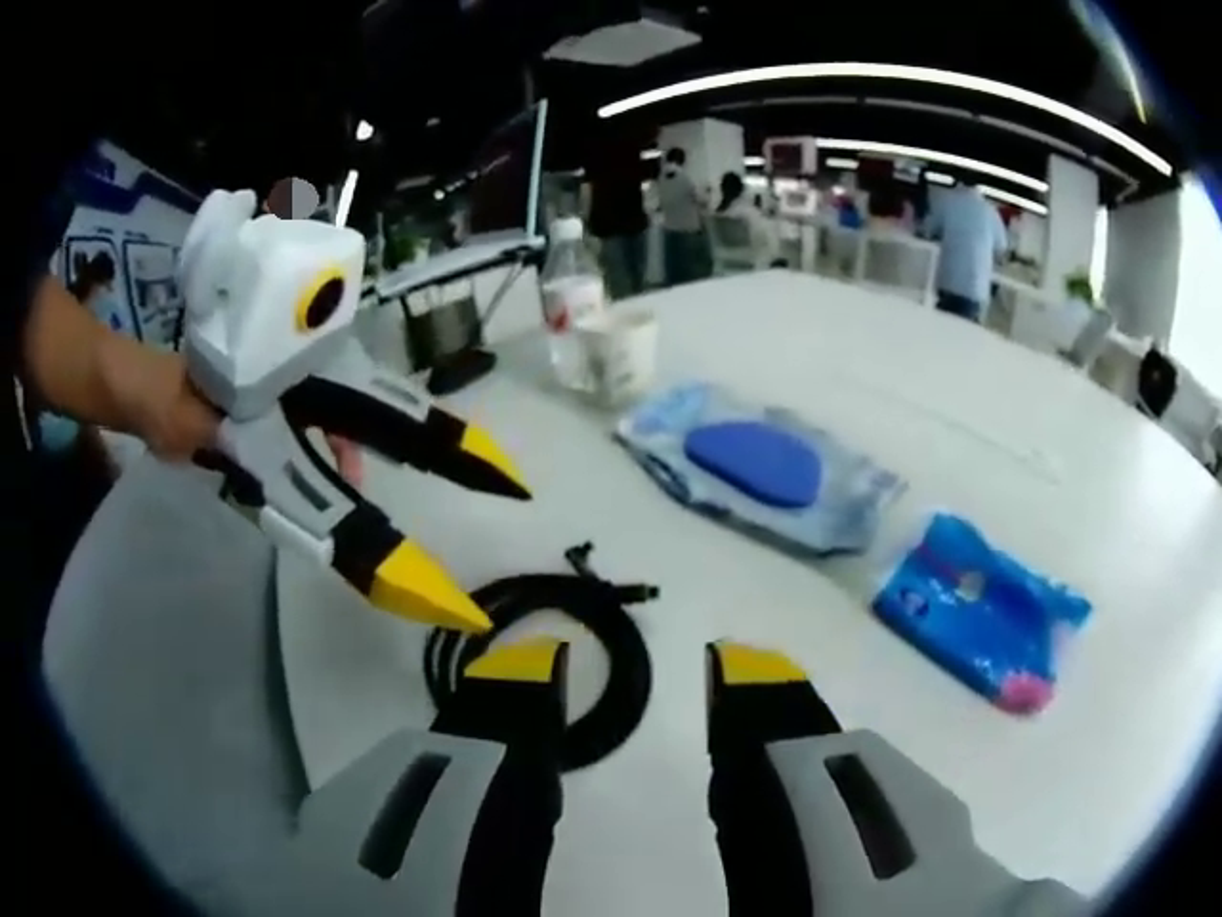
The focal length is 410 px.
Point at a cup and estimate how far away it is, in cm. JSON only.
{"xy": [617, 339], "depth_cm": 32.4}
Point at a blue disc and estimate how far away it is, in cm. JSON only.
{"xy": [760, 459], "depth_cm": 27.7}
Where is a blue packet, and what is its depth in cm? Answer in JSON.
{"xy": [965, 583], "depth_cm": 16.1}
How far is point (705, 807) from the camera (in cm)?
11.7
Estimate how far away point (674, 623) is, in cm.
19.4
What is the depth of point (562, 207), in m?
4.287
